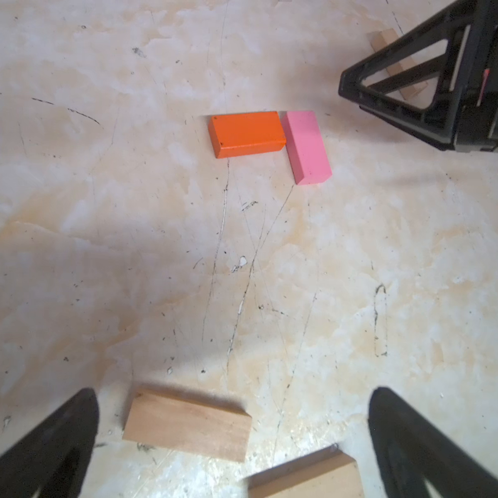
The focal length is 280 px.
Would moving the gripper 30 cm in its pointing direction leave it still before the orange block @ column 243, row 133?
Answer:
No.
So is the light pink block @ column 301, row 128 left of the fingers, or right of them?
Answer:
right
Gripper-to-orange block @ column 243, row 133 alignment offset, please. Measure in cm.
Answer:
0.9 right / 6.2 up
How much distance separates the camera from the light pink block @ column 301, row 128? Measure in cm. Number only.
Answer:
24.5
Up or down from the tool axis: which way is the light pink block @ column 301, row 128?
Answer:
up
